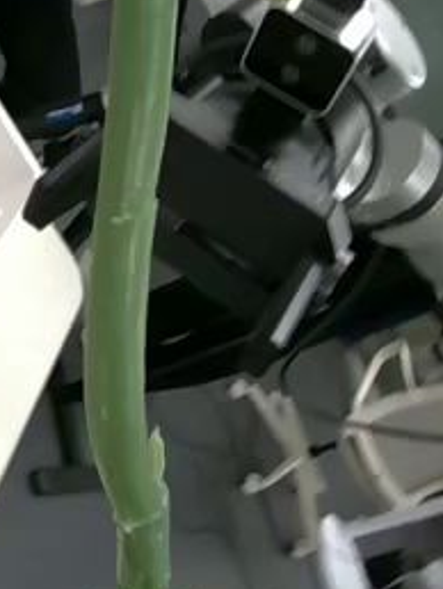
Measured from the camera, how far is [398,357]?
3295mm

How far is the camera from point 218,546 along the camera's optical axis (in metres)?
3.014

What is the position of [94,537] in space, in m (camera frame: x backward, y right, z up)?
(-2.422, -0.336, -0.633)

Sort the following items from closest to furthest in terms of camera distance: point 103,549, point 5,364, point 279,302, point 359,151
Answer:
point 279,302, point 359,151, point 5,364, point 103,549

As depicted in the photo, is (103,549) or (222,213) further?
(103,549)

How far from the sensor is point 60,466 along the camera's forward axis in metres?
2.346

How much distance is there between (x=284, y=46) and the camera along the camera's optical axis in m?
0.349

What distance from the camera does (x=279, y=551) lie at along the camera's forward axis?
3467 mm

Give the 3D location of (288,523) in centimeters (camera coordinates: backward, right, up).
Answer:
(-364.2, 25.4, -88.0)

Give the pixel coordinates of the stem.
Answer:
(135,320)

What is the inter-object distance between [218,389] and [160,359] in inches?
40.16

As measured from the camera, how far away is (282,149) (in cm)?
38.1

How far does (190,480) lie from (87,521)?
65.4 cm

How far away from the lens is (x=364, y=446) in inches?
137.57

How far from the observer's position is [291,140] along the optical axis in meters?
0.390

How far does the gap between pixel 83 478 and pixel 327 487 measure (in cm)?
172.3

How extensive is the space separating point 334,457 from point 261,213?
3.595 m
